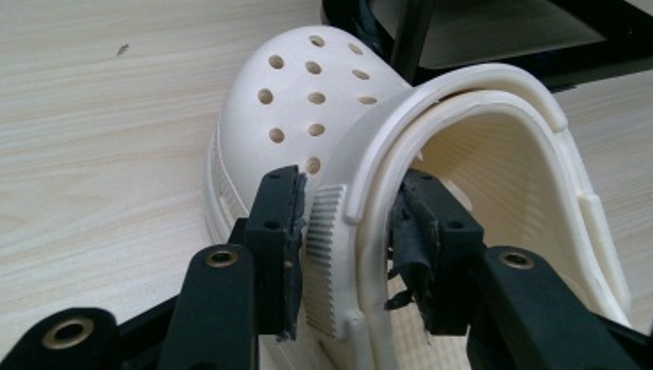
spatial distance the spot at pixel x=128, y=192 to the spot at pixel x=246, y=117 (millimetres):
92
the spot at pixel x=128, y=192 camera distance (millimetres):
202
the spot at pixel x=367, y=222 distance from the spot at pixel x=216, y=211 (millimetres):
100
est. distance the spot at pixel x=177, y=53 to the spot at pixel x=322, y=77 (millimetres):
166
the spot at pixel x=322, y=77 depth value (millimetres):
170
the spot at pixel x=177, y=53 range from camera (millimetres):
283
the spot at pixel x=253, y=82 camera distance (millimetres):
167
measured depth of the spot at pixel x=246, y=117 (millimetres):
157
